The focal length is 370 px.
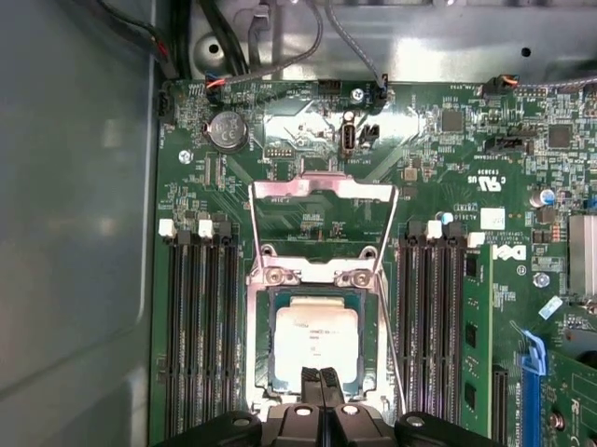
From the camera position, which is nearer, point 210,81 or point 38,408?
point 38,408

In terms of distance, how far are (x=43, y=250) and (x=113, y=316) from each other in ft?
0.188

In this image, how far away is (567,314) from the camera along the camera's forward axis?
196 mm

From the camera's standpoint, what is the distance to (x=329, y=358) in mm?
190

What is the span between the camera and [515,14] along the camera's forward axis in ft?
0.707

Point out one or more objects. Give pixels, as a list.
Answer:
- cpu cover (322, 188)

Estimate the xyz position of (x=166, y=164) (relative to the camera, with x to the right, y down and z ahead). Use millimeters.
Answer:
(-74, -36, 206)

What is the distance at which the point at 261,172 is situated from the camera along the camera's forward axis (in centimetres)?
20.4

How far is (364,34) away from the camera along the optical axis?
0.219 metres

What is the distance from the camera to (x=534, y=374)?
18.6cm

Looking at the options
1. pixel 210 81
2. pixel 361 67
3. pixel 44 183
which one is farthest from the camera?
pixel 361 67

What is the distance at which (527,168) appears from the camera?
0.199 metres

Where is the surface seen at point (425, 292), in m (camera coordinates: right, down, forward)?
(0.067, 0.034, 0.196)

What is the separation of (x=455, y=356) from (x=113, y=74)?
217mm

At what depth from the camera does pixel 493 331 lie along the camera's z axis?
0.197 m

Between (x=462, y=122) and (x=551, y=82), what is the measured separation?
2.12 inches

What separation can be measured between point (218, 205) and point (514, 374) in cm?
18.4

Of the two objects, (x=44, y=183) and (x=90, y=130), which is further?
(x=90, y=130)
